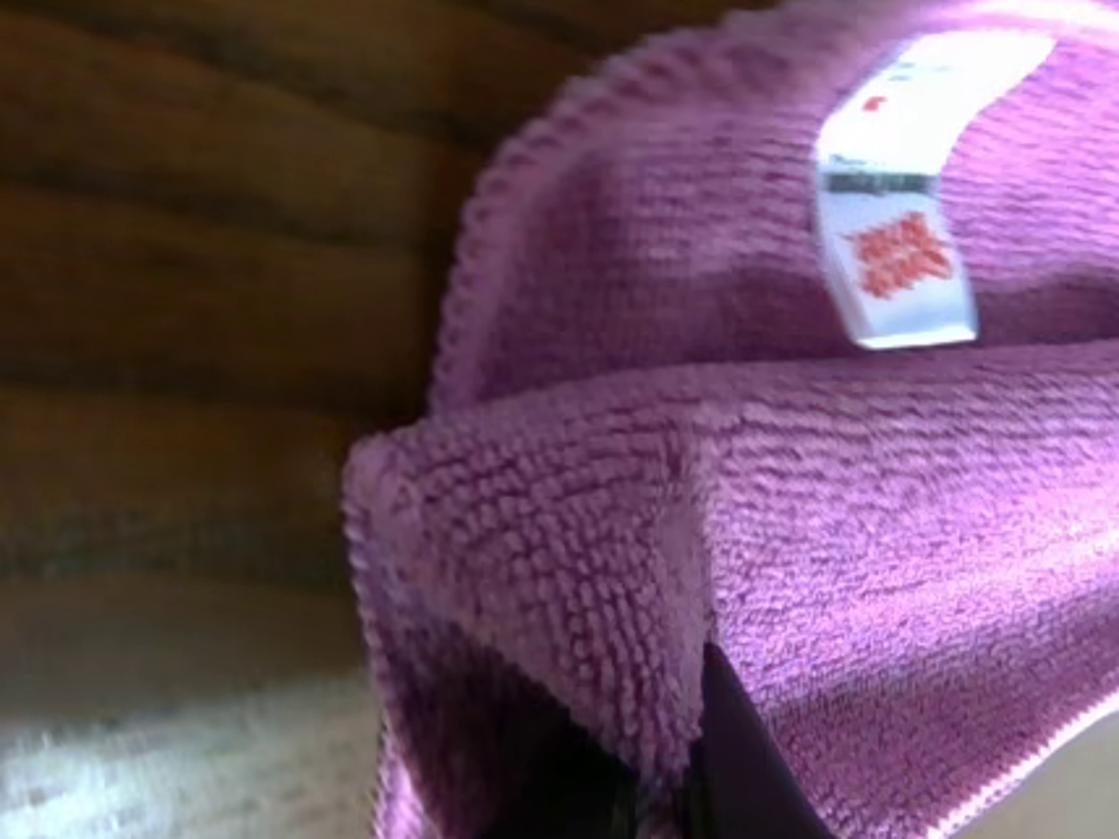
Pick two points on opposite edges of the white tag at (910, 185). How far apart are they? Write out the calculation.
Real size ≈ 3.4 cm
Edges: (868, 346), (951, 33)
Size in pixels = √((951 - 868)² + (346 - 33)²) = 324 px
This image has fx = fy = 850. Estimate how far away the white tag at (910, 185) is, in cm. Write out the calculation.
Distance = focal length · real size / size in pixels = 850 · 3.4 / 324 = 8.9 cm
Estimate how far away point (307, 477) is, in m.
0.073
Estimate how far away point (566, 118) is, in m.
0.072
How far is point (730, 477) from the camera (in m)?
0.084
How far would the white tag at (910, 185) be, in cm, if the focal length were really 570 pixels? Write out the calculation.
Distance = focal length · real size / size in pixels = 570 · 3.4 / 324 = 6.0 cm
